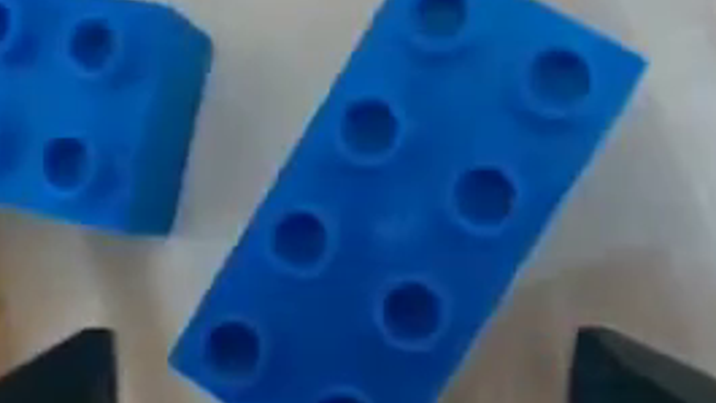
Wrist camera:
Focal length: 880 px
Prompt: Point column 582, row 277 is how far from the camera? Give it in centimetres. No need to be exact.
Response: The camera is 12 cm from point column 582, row 277.

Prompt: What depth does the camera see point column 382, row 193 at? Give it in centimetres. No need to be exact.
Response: Roughly 10 cm.

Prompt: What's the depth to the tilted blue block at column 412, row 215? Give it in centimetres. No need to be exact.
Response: Approximately 10 cm.

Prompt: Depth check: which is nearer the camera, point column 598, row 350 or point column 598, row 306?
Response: Point column 598, row 350 is nearer the lens.

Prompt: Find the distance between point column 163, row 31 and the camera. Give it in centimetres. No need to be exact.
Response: It's roughly 11 cm from the lens.

